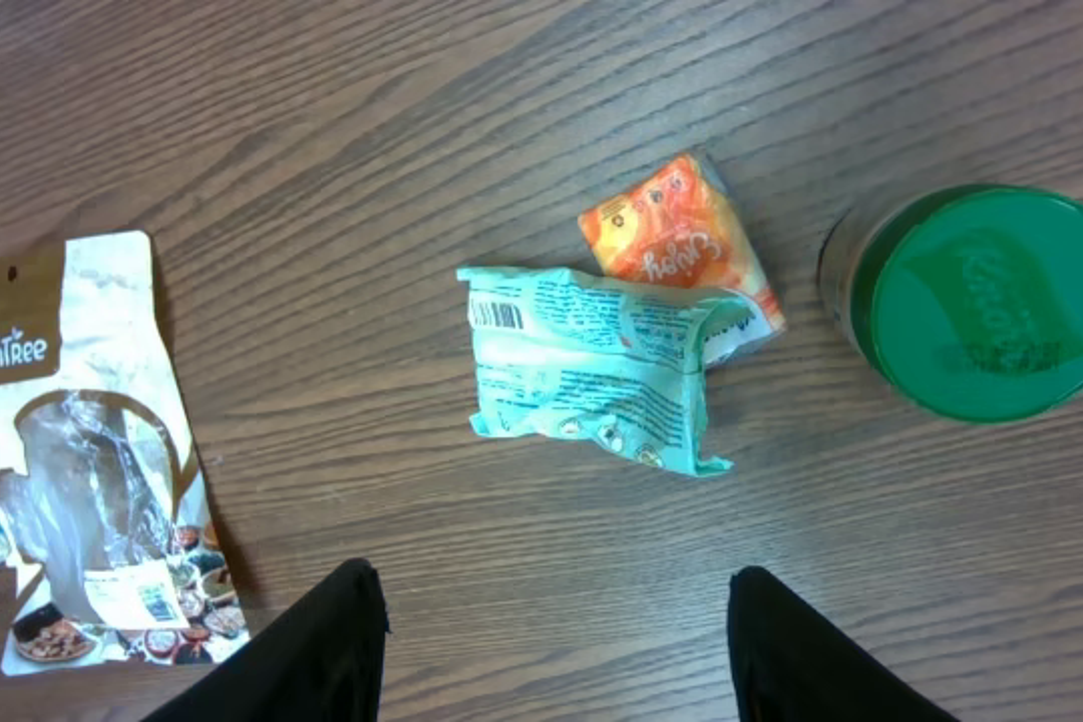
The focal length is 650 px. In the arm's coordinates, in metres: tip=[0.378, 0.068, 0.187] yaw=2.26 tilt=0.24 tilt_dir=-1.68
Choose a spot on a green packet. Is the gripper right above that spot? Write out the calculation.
Green packet: at (584, 339)
Spot straight below the gripper: (643, 349)
Gap right in the image ≈ -0.023 m
Gap up in the image ≈ 0.001 m
Image right, in the arm's axes = (cos(yaw), sin(yaw)) = (cos(2.26), sin(2.26)) = (-0.636, 0.772)
Image up, in the arm's axes = (-sin(yaw), cos(yaw)) = (-0.772, -0.636)
Move = gap right · image right + gap up · image up = -0.023 · (-0.636, 0.772) + 0.001 · (-0.772, -0.636) = (0.014, -0.018) m
Target = tip + move = (0.378, 0.068) + (0.014, -0.018) = (0.392, 0.050) m
Distance to move = √(0.014² + (-0.018)²) = 0.023 m
Lined up (within 0.02 m)? 0.023 ≥ 0.02, so no
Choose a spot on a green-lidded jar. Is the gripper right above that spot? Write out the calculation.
Green-lidded jar: at (975, 279)
Spot straight below the gripper: (643, 349)
Gap right in the image ≈ 0.092 m
Gap up in the image ≈ 0.033 m
Image right, in the arm's axes = (cos(yaw), sin(yaw)) = (cos(2.26), sin(2.26)) = (-0.636, 0.772)
Image up, in the arm's axes = (-sin(yaw), cos(yaw)) = (-0.772, -0.636)
Move = gap right · image right + gap up · image up = 0.092 · (-0.636, 0.772) + 0.033 · (-0.772, -0.636) = (-0.084, 0.050) m
Target = tip + move = (0.378, 0.068) + (-0.084, 0.050) = (0.294, 0.118) m
Distance to move = √((-0.084)² + 0.050²) = 0.098 m
Lined up (within 0.02 m)? 0.098 ≥ 0.02, so no
